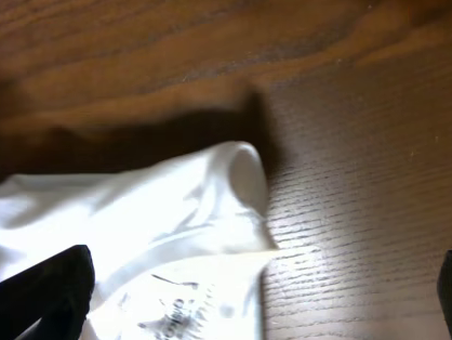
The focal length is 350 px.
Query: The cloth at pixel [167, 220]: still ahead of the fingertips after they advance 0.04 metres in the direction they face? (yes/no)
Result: yes
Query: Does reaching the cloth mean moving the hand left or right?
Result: left
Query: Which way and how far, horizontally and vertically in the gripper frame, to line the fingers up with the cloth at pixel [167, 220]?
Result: 0.051 metres left / 0.037 metres down
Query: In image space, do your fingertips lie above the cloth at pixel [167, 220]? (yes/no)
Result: no
